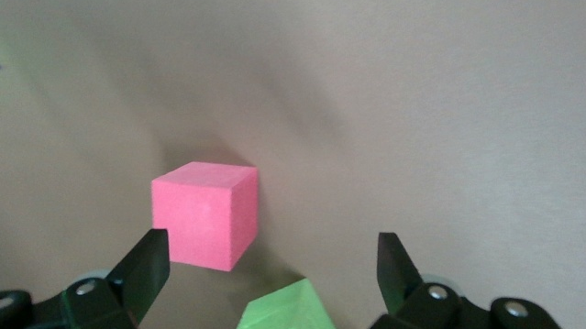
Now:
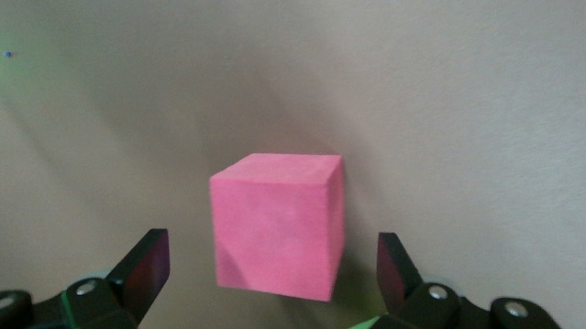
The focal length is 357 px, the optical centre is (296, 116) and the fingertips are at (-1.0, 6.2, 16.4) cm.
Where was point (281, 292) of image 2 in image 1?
[197, 264]
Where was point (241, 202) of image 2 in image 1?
[173, 199]
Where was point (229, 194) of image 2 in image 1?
[165, 193]
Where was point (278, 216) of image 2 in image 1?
[198, 210]
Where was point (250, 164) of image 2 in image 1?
[186, 170]
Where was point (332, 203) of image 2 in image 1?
[238, 203]
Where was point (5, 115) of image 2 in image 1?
out of view
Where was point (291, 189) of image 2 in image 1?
[208, 191]
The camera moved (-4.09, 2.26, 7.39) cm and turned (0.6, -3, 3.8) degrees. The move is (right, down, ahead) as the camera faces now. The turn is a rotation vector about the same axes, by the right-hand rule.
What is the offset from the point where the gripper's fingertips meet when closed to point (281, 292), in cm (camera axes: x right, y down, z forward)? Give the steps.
Match in image 1: (197, 264)
Lens distortion: small
With the camera's turn undone = (197, 264) rotated by (-0.6, 3, -3.8) degrees = (226, 272)
Parallax in x = 226 - 281 = -55 px
Pixels from centre = 226 - 296 = -70 px
Depth = (focal length * move right - pixels from centre * move ahead) / parallax = (357 * (-4.09) - (-70) * 7.39) / (-55) = (-1460.13 - (-517.3)) / (-55) = -942.83 / (-55) = 17.1 cm
Right of the camera = (x - centre x) * depth / focal length = (281 - 296) * 17.1 / 357 = -0.7 cm
Down from the camera = (y - centre y) * depth / focal length = (292 - 116) * 17.1 / 357 = 8.4 cm
Offset = (right, down, depth) - fingertips = (-0.7, 8.4, 17.1) - (-1.0, 6.2, 16.4) = (0.3, 2.2, 0.7) cm
Would closing now pinch that exact spot? no
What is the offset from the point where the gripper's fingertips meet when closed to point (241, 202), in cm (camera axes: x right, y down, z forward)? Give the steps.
Match in image 1: (173, 199)
Lens distortion: small
With the camera's turn undone = (173, 199) rotated by (-0.6, 3, -3.8) degrees = (199, 209)
Parallax in x = 199 - 241 = -42 px
Pixels from centre = 199 - 296 = -97 px
Depth = (focal length * move right - pixels from centre * move ahead) / parallax = (357 * (-4.09) - (-97) * 7.39) / (-42) = (-1460.13 - (-716.83)) / (-42) = -743.3 / (-42) = 17.7 cm
Right of the camera = (x - centre x) * depth / focal length = (241 - 296) * 17.7 / 357 = -2.7 cm
Down from the camera = (y - centre y) * depth / focal length = (202 - 116) * 17.7 / 357 = 4.3 cm
Offset = (right, down, depth) - fingertips = (-2.7, 4.3, 17.7) - (-1.0, 6.2, 16.4) = (-1.7, -1.9, 1.3) cm
Would closing now pinch that exact spot? no
